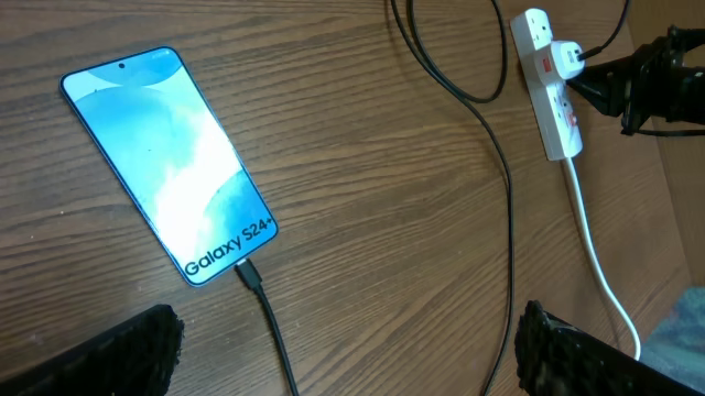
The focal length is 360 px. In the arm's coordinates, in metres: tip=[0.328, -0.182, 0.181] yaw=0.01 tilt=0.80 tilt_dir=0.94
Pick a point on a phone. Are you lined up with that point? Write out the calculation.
Phone: pixel (136, 98)
Spot straight below the gripper: (214, 279)
Offset right in the image ≈ -0.059 m
Offset up in the image ≈ 0.120 m
Image right, in the arm's axes = (cos(yaw), sin(yaw)) = (cos(0.01), sin(0.01)) = (1.000, 0.010)
Image up, in the arm's axes = (-sin(yaw), cos(yaw)) = (-0.010, 1.000)
Move = offset right × image right + offset up × image up = -0.059 × (1.000, 0.010) + 0.120 × (-0.010, 1.000) = (-0.060, 0.119) m
New position = tip + move = (0.328, -0.182) + (-0.060, 0.119) = (0.268, -0.063) m
Length of the move = √((-0.060)² + 0.119²) = 0.133 m
Lined up (within 0.02 m)? 0.133 ≥ 0.02, so no
